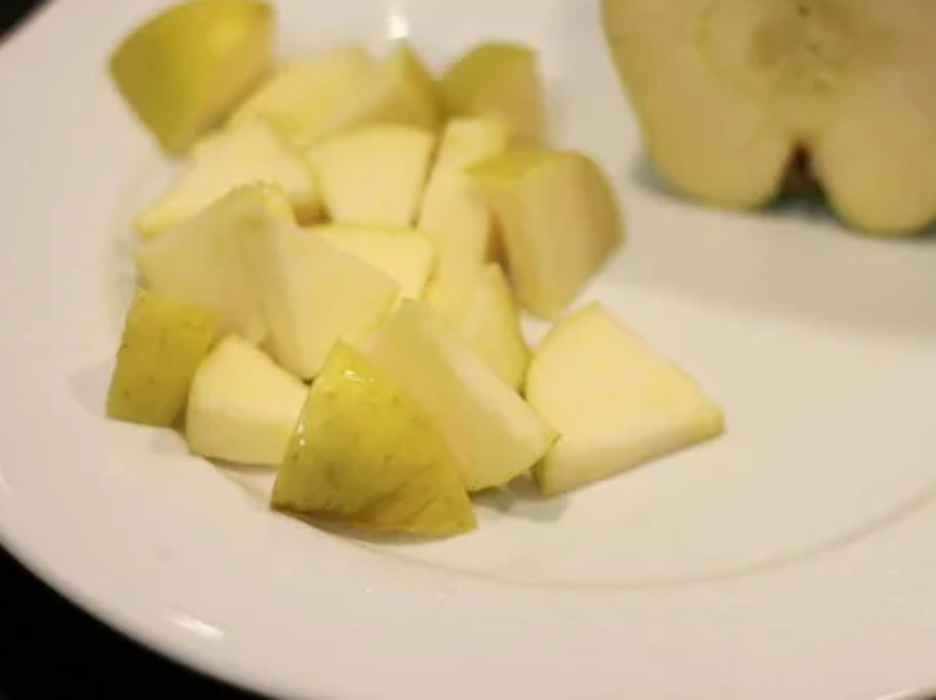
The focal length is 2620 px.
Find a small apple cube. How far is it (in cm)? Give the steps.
Location: (370, 458)
Edge pixels: (306, 403), (458, 534)
Size in pixels = sqrt((458 - 306)^2 + (534 - 403)^2) = 201 px
Actual size: about 3.3 cm
Distance from the camera = focal length * actual size / size in pixels = 2620 * 3.3 / 201 = 43.0 cm
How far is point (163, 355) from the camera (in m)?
0.45
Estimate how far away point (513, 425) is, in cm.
44.1
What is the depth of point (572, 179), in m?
0.50
